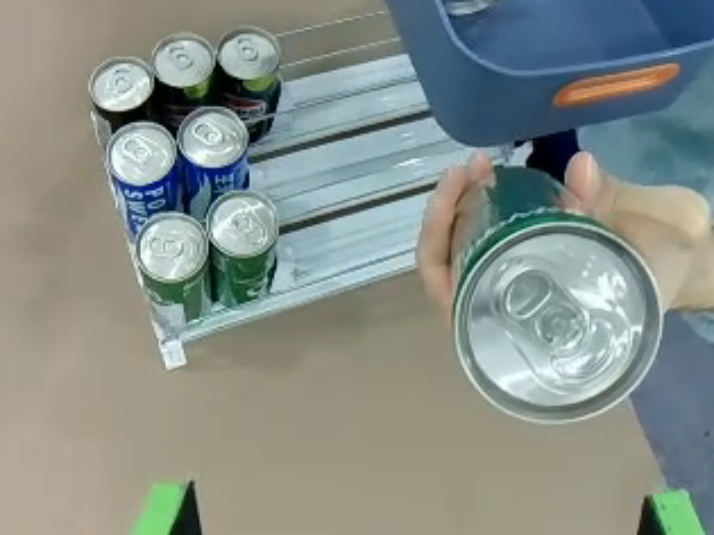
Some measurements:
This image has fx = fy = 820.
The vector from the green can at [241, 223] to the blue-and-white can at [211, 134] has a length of 7.3 cm.
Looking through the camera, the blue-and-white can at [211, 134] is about 58.2 cm away.
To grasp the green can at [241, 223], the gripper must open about 4.5 cm.
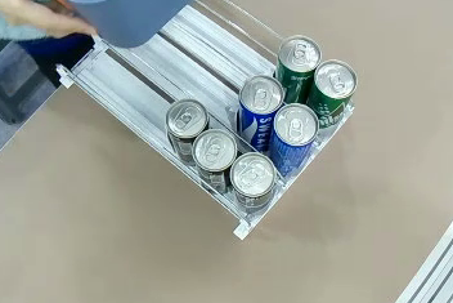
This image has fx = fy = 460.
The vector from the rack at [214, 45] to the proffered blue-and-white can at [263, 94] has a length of 21.3 cm.
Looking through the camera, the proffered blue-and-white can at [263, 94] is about 51.6 cm away.
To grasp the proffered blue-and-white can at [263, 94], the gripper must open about 4.0 cm.
